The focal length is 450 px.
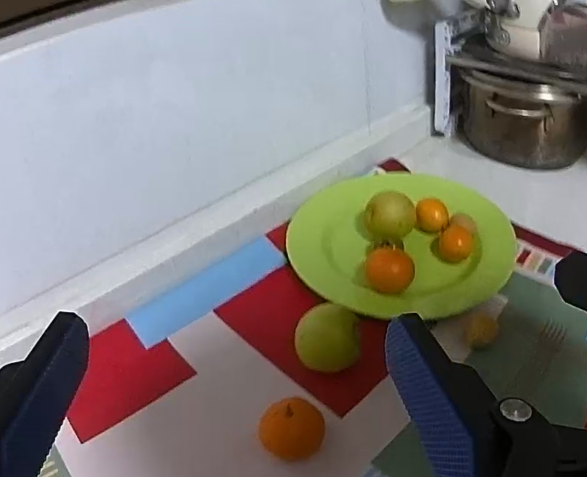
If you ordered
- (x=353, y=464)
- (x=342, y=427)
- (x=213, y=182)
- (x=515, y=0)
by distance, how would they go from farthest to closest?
(x=515, y=0) > (x=213, y=182) > (x=342, y=427) > (x=353, y=464)

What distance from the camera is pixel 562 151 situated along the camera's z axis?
49.9cm

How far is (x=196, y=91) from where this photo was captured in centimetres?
35.4

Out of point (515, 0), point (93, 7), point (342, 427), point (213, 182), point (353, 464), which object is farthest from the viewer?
point (515, 0)

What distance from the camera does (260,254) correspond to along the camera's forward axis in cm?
42.8

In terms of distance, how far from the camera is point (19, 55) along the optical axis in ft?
0.795

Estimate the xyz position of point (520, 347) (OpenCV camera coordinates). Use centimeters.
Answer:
(17.9, 8.8, 31.7)

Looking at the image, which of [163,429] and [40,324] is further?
[40,324]

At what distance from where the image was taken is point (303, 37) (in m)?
0.412

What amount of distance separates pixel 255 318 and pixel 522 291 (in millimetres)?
236

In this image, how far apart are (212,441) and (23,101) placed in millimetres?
266

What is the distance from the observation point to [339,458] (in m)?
0.267

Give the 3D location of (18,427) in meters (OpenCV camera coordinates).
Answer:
(-0.048, 0.036, 0.066)

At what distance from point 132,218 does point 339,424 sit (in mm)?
230

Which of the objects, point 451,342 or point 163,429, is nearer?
point 163,429

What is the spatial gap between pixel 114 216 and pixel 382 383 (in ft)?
0.804

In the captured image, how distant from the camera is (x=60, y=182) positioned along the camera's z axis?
11.84 inches

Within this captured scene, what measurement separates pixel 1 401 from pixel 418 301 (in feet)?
1.068

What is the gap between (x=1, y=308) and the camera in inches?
11.90

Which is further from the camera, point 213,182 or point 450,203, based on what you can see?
point 450,203

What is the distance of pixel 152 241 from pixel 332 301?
163mm

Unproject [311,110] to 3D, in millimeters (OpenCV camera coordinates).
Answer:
(20, -133, 458)

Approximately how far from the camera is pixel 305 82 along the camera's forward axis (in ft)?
1.434
